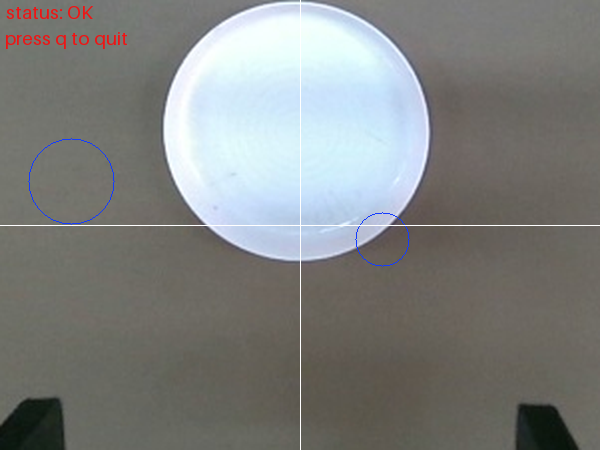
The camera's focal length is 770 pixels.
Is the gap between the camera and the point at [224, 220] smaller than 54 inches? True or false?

True

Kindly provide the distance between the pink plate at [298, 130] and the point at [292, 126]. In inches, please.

0.2

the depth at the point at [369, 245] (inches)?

22.6

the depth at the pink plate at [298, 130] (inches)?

21.4

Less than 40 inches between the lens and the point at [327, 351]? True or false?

True

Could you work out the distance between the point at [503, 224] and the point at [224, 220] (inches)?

8.0

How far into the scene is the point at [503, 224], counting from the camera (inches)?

22.1

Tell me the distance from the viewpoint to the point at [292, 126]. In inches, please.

21.3

